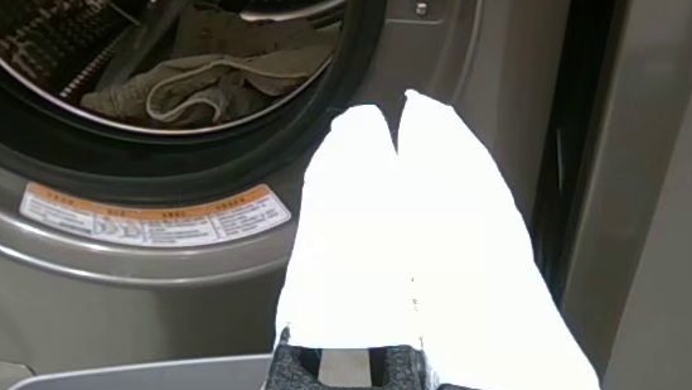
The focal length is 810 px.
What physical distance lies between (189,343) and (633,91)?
46.3 cm

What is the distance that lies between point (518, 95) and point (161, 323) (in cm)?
39.7

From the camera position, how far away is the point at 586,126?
2.019ft

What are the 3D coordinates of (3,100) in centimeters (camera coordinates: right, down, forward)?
(-32.0, -8.8, 74.8)

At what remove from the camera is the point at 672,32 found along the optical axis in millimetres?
519

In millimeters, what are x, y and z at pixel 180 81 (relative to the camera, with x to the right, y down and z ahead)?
(-163, -112, 792)

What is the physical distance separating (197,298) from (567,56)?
381 millimetres

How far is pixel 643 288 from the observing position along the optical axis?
644mm

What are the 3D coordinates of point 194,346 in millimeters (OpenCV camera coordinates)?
(-146, 144, 783)

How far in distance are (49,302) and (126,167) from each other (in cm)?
15.5

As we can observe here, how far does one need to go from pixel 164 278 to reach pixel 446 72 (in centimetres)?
31.4

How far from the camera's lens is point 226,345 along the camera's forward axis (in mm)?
777

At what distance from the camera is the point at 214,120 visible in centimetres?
78.3

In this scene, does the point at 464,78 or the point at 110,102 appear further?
the point at 110,102

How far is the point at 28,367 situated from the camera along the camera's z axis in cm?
84.2

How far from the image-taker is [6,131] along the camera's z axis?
0.728 metres

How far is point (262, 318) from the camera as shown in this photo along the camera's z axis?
746 millimetres

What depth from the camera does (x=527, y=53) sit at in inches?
22.38

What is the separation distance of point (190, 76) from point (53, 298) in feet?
0.813
